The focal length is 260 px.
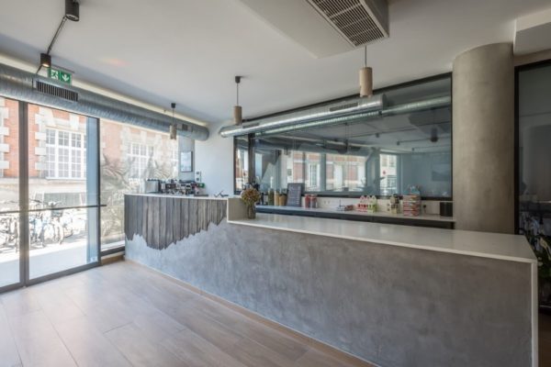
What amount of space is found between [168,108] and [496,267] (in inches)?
190

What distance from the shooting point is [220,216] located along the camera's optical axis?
2977 millimetres

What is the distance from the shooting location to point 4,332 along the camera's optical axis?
237 cm

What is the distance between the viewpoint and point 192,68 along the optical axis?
2.99 metres

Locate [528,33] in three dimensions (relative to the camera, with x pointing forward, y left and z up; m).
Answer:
(2.18, -2.16, 1.28)

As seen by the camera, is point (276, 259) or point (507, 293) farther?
point (276, 259)

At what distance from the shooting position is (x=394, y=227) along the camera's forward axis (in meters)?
2.31

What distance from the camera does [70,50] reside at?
258 centimetres

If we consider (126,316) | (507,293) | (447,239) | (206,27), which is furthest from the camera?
(126,316)

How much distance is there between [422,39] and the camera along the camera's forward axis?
7.89 feet

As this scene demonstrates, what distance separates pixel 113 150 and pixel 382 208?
15.0 feet

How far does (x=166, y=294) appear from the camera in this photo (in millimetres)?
3205

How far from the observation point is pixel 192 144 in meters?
6.00

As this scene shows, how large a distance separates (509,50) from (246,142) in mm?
4077

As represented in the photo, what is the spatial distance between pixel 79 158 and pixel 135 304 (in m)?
2.58

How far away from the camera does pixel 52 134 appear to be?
146 inches

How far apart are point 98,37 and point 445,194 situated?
4.15m

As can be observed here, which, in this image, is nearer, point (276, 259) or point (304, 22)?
point (304, 22)

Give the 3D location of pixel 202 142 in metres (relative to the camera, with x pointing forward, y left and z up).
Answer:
(5.83, 1.66, 0.93)

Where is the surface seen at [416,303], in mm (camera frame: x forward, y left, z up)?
(1704, -939, -798)

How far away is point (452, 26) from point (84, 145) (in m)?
5.02

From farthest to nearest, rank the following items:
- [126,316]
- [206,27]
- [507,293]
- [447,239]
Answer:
[126,316] > [206,27] > [447,239] > [507,293]

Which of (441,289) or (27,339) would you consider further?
(27,339)
